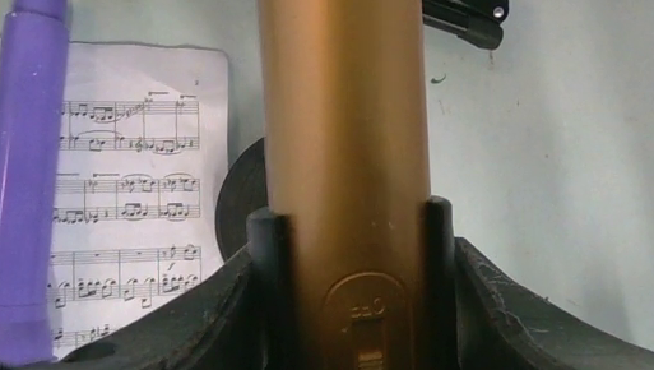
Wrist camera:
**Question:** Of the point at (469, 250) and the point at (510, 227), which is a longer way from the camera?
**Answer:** The point at (510, 227)

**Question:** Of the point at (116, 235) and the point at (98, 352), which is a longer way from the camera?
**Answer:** The point at (116, 235)

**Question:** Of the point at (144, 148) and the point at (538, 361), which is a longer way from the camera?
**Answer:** The point at (144, 148)

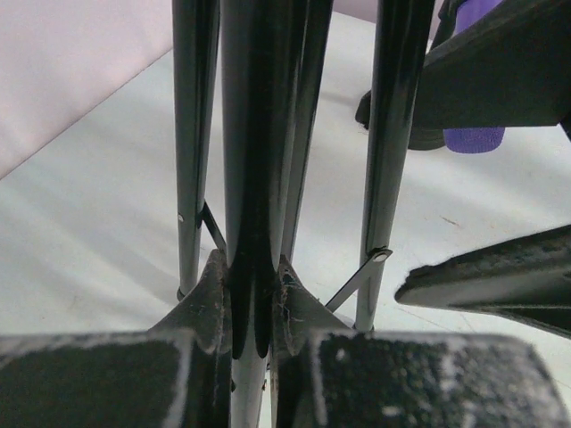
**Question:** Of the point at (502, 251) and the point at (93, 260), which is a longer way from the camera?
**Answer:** The point at (93, 260)

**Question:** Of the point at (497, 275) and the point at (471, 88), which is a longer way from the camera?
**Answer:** The point at (471, 88)

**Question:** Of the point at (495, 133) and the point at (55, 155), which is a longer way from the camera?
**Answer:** The point at (55, 155)

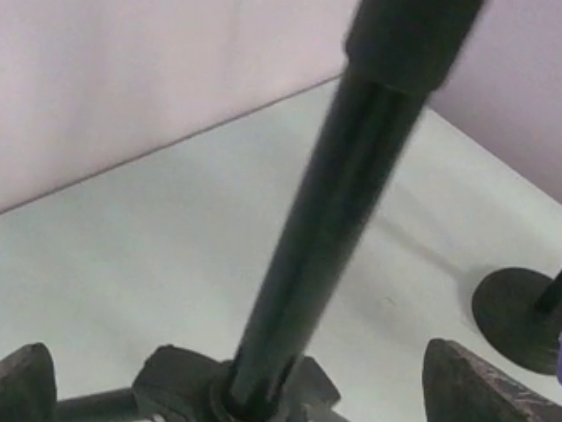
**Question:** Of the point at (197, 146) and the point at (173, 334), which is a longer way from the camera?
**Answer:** The point at (197, 146)

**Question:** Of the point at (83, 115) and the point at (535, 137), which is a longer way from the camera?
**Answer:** The point at (535, 137)

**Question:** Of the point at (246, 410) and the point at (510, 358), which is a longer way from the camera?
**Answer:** The point at (510, 358)

